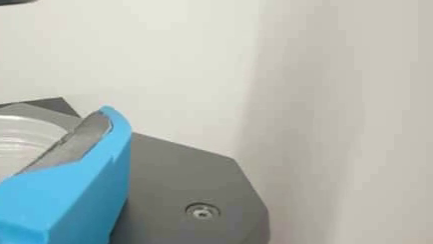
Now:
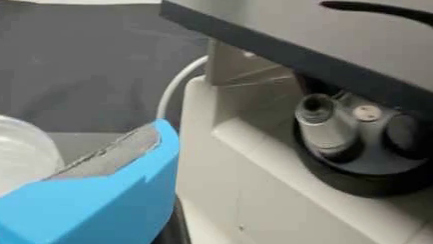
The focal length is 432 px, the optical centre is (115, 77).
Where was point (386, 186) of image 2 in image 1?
out of view
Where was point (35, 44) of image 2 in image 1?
out of view
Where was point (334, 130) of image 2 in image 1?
out of view
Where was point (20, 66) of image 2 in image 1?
out of view
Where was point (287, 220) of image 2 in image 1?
out of view
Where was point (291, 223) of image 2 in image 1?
out of view
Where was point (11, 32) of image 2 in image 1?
out of view
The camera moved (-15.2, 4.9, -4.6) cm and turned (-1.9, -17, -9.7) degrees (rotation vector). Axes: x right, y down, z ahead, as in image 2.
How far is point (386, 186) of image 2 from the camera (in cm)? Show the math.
Match in image 1: out of view, so can't triangulate
Depth ≈ 21.9 cm
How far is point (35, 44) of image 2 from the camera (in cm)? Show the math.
Match in image 1: out of view, so can't triangulate
Depth ≈ 74.3 cm
